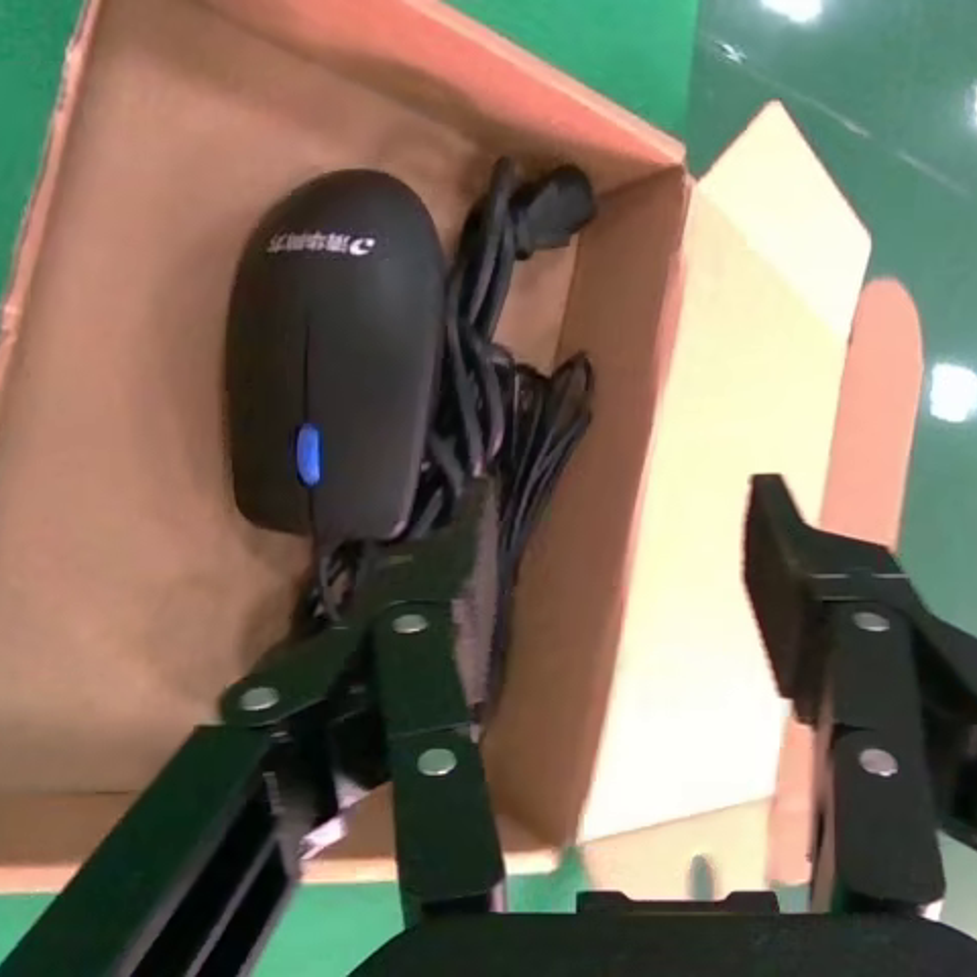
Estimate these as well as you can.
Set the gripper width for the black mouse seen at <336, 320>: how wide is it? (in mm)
50 mm.
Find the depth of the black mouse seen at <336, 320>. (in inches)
8.0 in.
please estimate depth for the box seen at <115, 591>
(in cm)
20.1 cm.
